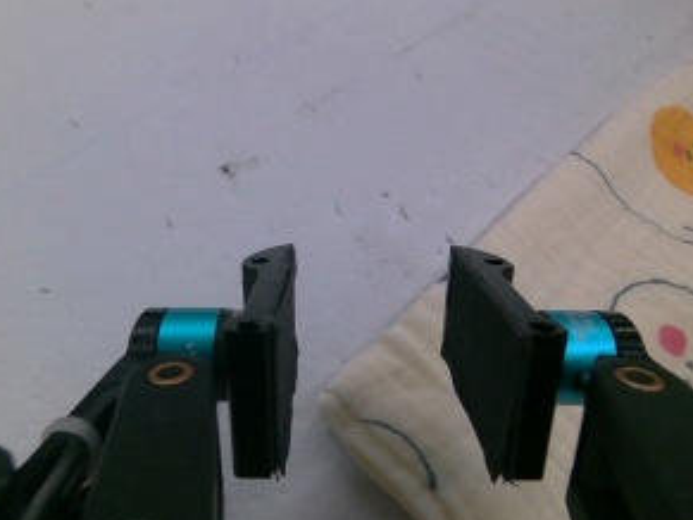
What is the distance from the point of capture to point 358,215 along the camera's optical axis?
0.163 metres

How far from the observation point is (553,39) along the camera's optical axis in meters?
0.226

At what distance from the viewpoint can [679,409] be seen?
6.4 cm

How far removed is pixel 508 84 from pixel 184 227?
13.7 cm

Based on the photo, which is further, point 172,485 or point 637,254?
point 637,254

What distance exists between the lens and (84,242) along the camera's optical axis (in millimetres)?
148

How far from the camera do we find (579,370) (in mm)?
78

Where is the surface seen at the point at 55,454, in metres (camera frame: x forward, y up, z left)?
(0.059, -0.023, 0.034)

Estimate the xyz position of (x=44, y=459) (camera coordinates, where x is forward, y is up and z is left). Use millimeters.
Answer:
(59, -23, 36)

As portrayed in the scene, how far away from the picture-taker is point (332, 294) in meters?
0.146

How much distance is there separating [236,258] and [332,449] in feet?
0.198

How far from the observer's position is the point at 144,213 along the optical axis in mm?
156

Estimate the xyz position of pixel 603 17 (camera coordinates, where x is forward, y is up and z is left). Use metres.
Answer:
(0.239, 0.109, -0.116)

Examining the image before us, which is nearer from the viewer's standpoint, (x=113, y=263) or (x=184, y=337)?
(x=184, y=337)

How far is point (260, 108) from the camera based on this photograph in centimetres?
18.6

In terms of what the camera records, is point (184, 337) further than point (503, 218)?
No

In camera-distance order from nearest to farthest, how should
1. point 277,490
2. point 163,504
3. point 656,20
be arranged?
point 163,504 → point 277,490 → point 656,20

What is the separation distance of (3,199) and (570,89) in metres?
0.207

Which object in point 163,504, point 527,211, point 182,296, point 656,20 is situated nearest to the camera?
point 163,504

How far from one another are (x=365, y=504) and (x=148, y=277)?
0.083 meters

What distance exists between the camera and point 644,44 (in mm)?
229

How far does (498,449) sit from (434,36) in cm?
18.7

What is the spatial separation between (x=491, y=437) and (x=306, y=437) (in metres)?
0.056
